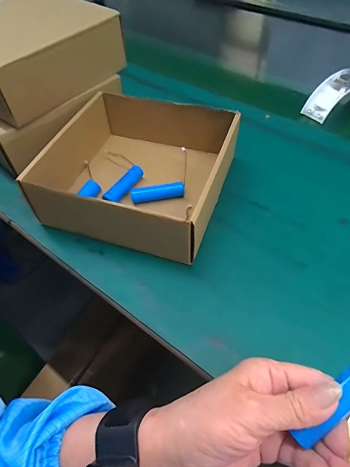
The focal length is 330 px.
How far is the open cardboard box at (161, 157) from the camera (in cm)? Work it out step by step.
Opposite edges: (19, 173), (207, 224)
Real size ≈ 24.2 cm
Size in the image = sqrt((207 - 19)^2 + (224 - 173)^2) = 195 px
Distance = focal length * real size / size in the image = 330 * 24.2 / 195 = 41.0 cm
